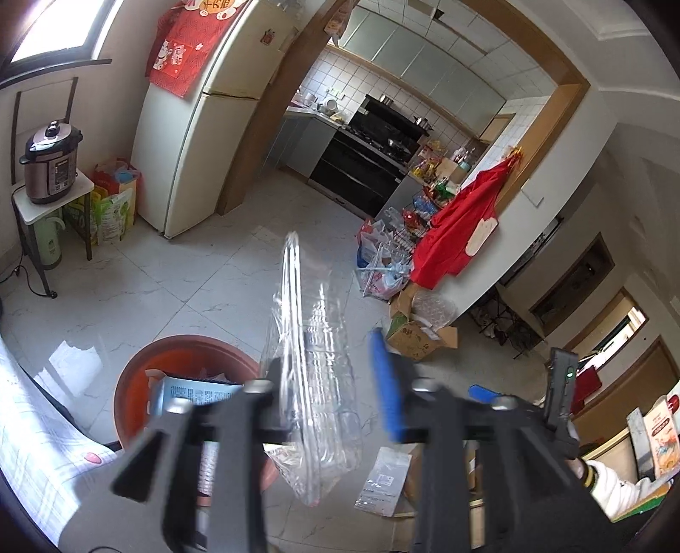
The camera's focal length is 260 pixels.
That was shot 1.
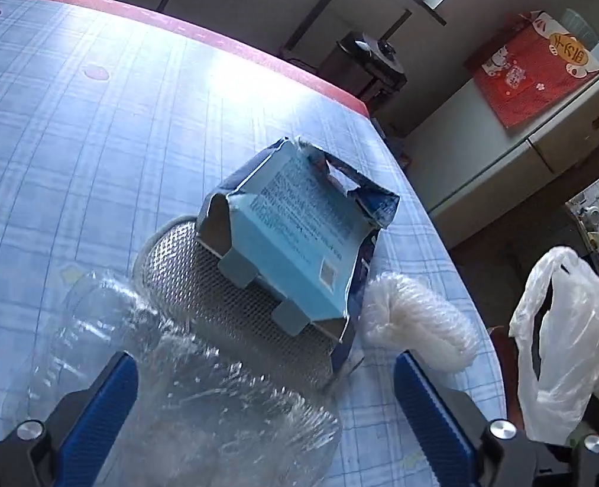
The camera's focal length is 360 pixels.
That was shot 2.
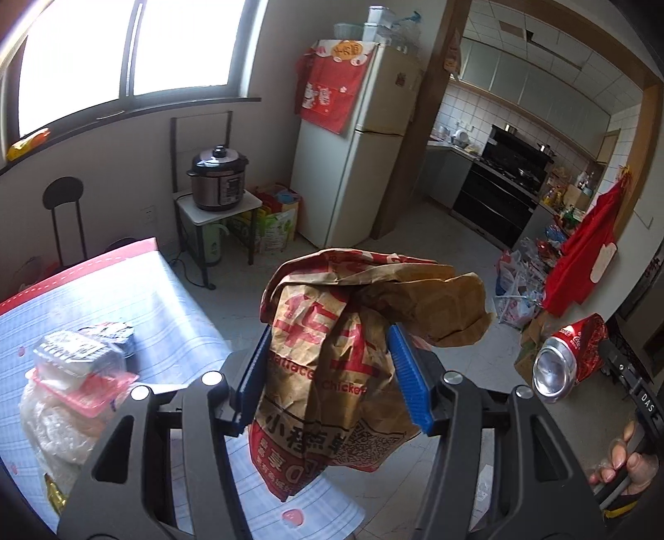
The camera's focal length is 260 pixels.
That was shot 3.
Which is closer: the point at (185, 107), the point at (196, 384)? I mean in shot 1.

point at (196, 384)

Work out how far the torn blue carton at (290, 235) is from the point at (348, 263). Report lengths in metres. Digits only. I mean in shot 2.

0.07

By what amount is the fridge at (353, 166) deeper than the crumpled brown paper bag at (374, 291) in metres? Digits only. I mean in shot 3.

1.19

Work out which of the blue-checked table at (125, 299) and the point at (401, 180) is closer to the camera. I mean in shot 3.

blue-checked table at (125, 299)

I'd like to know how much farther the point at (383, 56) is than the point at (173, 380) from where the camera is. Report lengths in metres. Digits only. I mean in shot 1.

1.87

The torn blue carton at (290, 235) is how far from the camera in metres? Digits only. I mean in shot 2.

0.25

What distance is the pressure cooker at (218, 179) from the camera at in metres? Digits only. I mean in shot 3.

0.99

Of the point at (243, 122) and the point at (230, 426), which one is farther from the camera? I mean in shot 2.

point at (243, 122)

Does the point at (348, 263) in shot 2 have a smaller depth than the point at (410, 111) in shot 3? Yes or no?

Yes.

